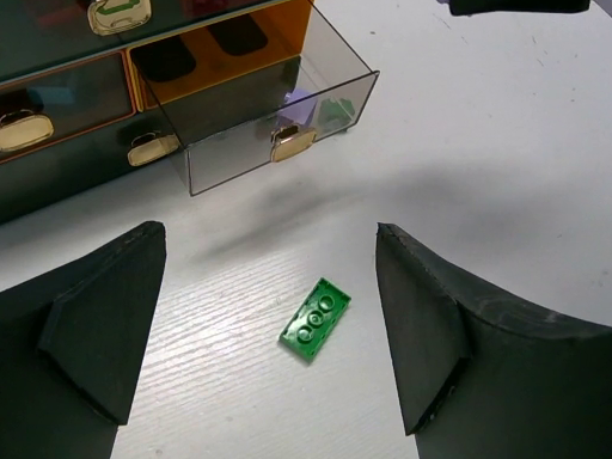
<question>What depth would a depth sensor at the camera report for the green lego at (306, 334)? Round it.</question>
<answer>39 cm.</answer>
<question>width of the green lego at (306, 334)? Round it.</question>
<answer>3 cm.</answer>
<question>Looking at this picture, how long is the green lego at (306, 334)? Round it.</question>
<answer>7 cm.</answer>
